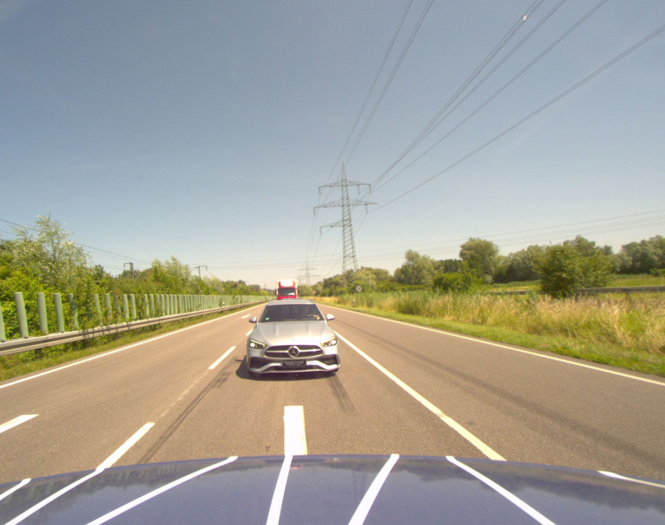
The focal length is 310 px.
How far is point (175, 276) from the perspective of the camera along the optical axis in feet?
94.9

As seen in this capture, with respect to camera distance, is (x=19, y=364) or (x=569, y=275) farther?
(x=569, y=275)

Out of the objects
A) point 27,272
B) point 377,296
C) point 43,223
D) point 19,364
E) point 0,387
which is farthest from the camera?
point 377,296

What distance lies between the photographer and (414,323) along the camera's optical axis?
632 inches

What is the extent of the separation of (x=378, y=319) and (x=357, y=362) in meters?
12.2

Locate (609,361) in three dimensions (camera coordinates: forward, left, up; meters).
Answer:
(6.90, -5.41, -2.01)

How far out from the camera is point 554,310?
10.7 m

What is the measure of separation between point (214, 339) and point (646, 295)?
19848 mm

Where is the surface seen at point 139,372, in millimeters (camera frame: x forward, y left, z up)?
(6585, 4564, -2573)

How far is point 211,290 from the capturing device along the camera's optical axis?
3401 cm

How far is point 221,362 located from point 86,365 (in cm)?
375

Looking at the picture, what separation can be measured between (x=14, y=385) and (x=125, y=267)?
5928 centimetres

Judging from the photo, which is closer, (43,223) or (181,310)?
(43,223)

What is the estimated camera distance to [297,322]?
808cm

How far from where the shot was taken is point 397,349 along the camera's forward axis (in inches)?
364

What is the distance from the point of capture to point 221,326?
17.6 meters

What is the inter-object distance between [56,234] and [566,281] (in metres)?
26.9

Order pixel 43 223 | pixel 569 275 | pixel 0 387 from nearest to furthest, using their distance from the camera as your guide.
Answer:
pixel 0 387 → pixel 43 223 → pixel 569 275

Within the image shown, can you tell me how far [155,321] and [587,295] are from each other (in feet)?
78.1

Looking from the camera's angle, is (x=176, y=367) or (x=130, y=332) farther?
(x=130, y=332)

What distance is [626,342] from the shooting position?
8.71m

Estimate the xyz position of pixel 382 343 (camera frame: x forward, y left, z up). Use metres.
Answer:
(10.42, -1.55, -2.68)

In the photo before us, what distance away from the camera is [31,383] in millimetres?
5660
